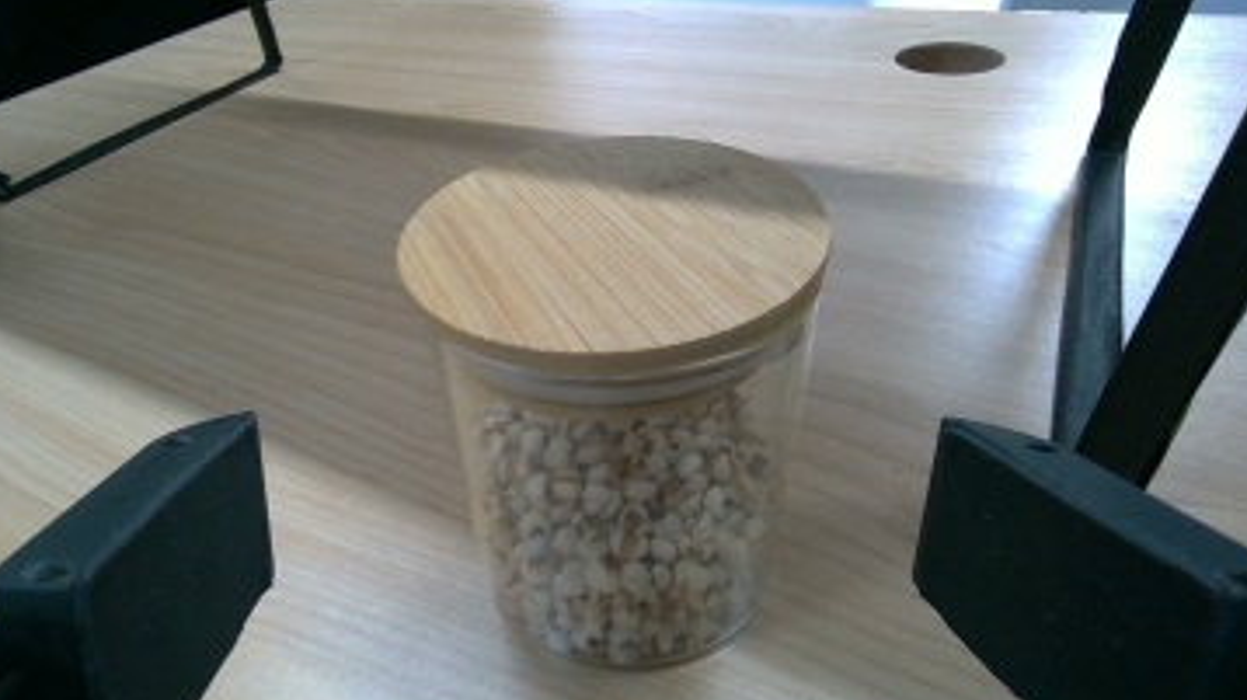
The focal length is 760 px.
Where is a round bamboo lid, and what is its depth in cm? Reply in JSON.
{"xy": [614, 255], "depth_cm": 11.3}
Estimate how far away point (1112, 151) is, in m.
0.28
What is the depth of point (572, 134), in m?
0.36
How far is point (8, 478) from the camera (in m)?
0.22
